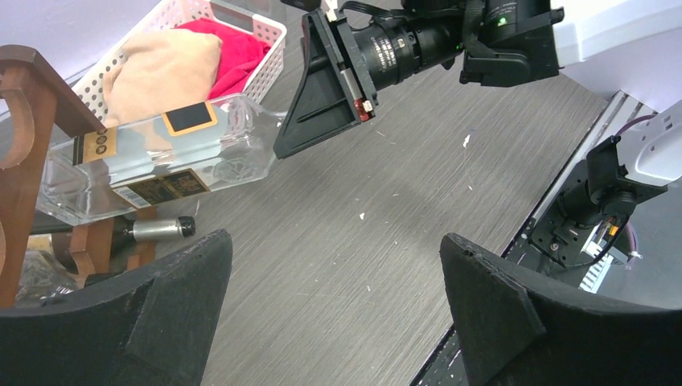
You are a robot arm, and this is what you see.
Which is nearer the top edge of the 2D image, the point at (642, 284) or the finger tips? the finger tips
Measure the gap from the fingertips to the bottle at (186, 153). 199 millimeters
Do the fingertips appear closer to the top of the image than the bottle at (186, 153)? no
